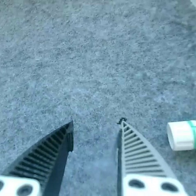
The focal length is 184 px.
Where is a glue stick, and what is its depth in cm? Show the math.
Pixel: (189, 135)
Opposite edges: (187, 120), (190, 149)
Size in pixels = √((190 − 187)² + (149 − 120)²) = 29 px
True size ≈ 1.9 cm
Depth = focal length × true size ÷ size in pixels = 184 × 1.9 ÷ 29 = 12.1 cm
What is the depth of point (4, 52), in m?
0.223
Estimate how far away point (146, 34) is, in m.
0.172
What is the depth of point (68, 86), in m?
0.179
